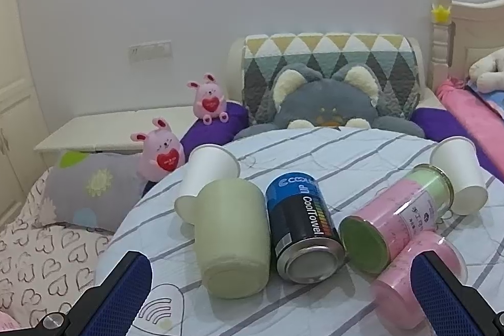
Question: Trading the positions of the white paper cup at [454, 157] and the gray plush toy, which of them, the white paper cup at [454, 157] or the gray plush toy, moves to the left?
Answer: the white paper cup

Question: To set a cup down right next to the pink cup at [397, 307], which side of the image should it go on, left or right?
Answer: right

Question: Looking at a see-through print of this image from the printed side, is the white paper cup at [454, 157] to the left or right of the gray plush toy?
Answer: right

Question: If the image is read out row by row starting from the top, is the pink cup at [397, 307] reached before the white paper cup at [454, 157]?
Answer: no

